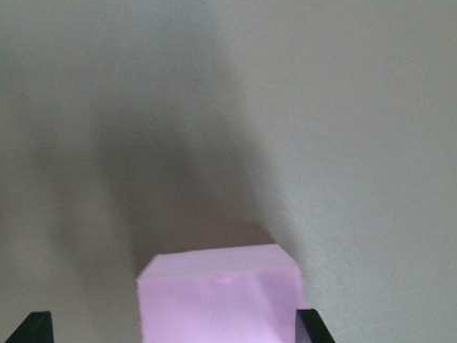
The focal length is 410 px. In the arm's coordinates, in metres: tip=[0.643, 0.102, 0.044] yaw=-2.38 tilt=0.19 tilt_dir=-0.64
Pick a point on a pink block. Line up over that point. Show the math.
Pink block: at (222, 331)
Going straight down, the gripper lands at: (175, 317)
Offset right in the image ≈ 0.018 m
Offset up in the image ≈ -0.002 m
Image right, in the arm's axes = (cos(yaw), sin(yaw)) = (cos(-2.38), sin(-2.38)) = (-0.724, -0.690)
Image up, in the arm's axes = (-sin(yaw), cos(yaw)) = (0.690, -0.724)
Move = offset right * image right + offset up * image up = 0.018 * (-0.724, -0.690) + (-0.002) * (0.690, -0.724) = (-0.014, -0.011) m
New position = tip + move = (0.643, 0.102) + (-0.014, -0.011) = (0.629, 0.091) m
Distance to move = sqrt((-0.014)^2 + (-0.011)^2) = 0.018 m
Already lined up (within 0.02 m)? 0.018 < 0.02, so yes
